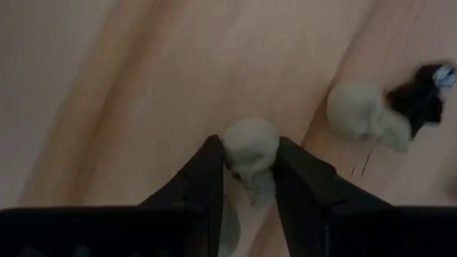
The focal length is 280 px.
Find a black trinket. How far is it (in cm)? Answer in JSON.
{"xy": [422, 96], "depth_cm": 11.3}
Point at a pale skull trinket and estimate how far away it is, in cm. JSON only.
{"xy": [250, 148], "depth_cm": 10.2}
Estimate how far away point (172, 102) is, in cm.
11.2
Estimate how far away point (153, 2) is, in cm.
11.0
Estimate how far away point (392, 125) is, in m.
0.107
